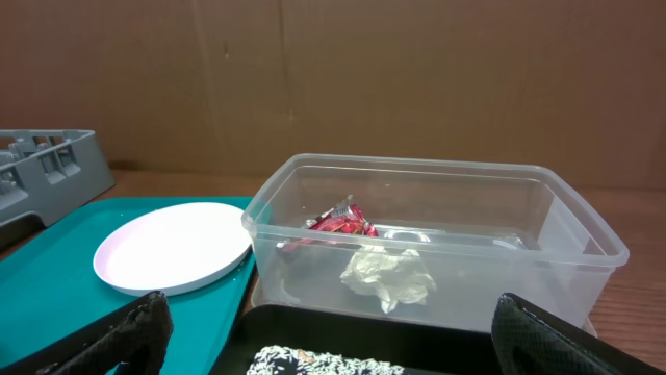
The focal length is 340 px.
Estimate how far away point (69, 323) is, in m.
0.326
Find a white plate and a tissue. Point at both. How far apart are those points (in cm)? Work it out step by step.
White plate: at (181, 245), depth ~ 43.4 cm
Tissue: at (385, 275), depth ~ 29.6 cm
Difference across the image ~ 24.0 cm
Depth difference = 43.4 - 29.6 = 13.8 cm
Distance = sqrt(difference across the image**2 + depth difference**2) = sqrt(24.0**2 + 13.8**2) = 27.7 cm
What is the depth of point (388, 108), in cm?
57.0
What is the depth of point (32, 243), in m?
0.432
